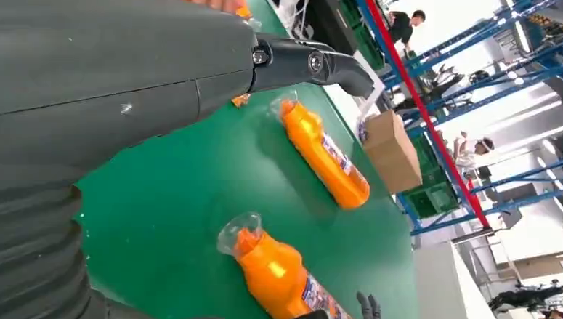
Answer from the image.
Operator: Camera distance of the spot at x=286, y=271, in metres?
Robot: 0.371
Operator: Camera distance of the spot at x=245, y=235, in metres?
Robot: 0.375
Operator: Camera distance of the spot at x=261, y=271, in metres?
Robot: 0.366
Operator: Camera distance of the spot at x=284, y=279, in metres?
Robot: 0.368
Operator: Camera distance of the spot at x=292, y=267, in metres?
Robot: 0.377
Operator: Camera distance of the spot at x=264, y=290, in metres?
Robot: 0.367
